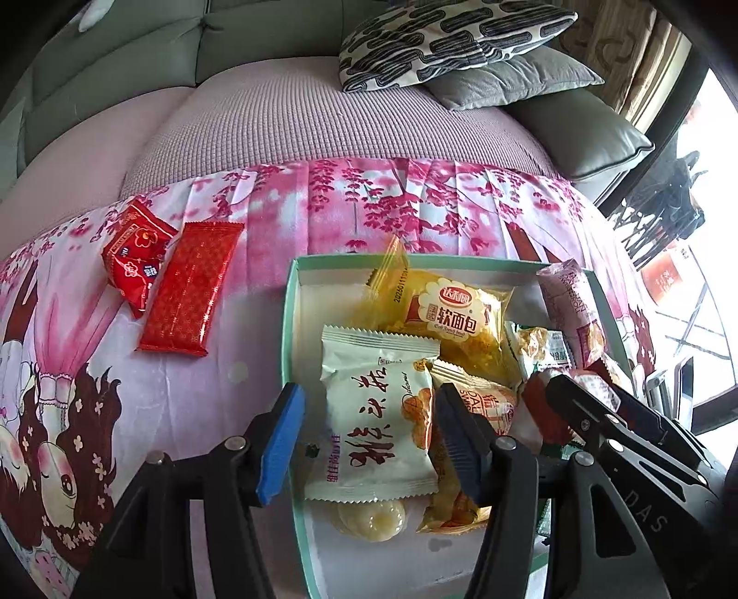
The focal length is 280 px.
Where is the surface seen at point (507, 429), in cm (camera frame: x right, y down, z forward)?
(7.4, 6.0, 12.9)

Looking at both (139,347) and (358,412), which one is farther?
(139,347)

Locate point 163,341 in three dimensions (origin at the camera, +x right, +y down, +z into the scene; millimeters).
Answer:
(-139, 16, 156)

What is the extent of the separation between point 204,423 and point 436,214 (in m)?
0.254

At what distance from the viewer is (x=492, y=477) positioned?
0.065 metres

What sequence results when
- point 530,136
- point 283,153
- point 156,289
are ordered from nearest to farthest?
point 156,289
point 283,153
point 530,136

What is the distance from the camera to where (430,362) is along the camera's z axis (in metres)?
0.147

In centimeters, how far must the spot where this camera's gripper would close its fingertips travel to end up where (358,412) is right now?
1.2

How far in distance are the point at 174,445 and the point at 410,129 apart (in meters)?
0.425

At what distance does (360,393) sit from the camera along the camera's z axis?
0.130 meters

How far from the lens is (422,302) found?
0.486 ft

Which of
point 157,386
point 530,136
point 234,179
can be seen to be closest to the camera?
point 157,386

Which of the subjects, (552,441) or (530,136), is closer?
(552,441)

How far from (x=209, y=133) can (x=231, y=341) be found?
30.5 cm

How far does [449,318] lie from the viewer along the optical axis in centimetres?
14.9

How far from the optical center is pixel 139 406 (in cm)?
14.0

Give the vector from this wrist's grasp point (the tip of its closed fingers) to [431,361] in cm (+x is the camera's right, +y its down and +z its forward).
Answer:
(3.4, -1.1, 1.7)

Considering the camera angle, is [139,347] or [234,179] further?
[234,179]

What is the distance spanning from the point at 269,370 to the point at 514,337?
162mm

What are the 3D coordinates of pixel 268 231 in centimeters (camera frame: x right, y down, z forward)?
(-8.2, -7.0, 21.5)

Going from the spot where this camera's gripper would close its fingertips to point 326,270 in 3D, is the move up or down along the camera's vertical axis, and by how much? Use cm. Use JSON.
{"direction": "up", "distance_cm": 6.5}

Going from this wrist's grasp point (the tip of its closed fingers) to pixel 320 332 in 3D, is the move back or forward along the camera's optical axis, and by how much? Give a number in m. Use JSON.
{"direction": "forward", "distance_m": 0.052}

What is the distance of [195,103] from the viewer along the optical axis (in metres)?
0.333

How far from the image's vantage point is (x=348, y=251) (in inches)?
8.47

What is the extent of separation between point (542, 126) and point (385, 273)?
0.530 m

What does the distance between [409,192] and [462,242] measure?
7.3cm

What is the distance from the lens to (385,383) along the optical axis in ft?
0.443
